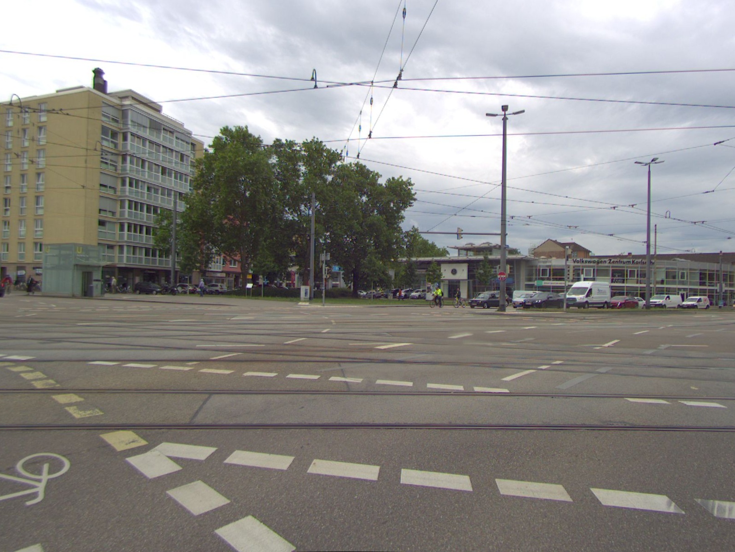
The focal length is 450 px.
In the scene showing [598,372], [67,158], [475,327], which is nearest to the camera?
[598,372]

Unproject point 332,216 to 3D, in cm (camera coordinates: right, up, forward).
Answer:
(-431, 692, 5489)

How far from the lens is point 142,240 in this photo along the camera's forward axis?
5741cm

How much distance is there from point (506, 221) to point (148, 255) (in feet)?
153

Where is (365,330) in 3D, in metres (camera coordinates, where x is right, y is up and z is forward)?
(-0.06, -1.57, 13.51)

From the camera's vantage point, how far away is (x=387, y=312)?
77.8 ft

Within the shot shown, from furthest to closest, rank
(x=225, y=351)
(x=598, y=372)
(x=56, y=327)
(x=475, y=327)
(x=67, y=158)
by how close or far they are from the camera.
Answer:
(x=67, y=158) > (x=475, y=327) > (x=56, y=327) > (x=225, y=351) > (x=598, y=372)

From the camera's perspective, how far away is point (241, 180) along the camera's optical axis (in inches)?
1867

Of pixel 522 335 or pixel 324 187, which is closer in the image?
pixel 522 335

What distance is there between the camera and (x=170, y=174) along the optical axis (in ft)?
204

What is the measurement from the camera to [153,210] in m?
54.0

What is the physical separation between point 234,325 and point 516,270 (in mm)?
73143

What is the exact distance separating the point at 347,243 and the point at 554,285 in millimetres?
38361

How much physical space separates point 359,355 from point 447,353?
195 centimetres

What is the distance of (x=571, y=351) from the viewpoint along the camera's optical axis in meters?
10.2

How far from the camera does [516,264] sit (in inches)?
3174

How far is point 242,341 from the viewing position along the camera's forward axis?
10078 millimetres

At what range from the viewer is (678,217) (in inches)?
1074

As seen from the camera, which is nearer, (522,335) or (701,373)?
(701,373)

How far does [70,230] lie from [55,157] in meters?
8.75

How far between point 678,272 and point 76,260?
286ft

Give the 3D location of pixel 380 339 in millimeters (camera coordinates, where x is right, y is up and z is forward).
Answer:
(314, -1522, 11252)

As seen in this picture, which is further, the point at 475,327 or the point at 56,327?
the point at 475,327
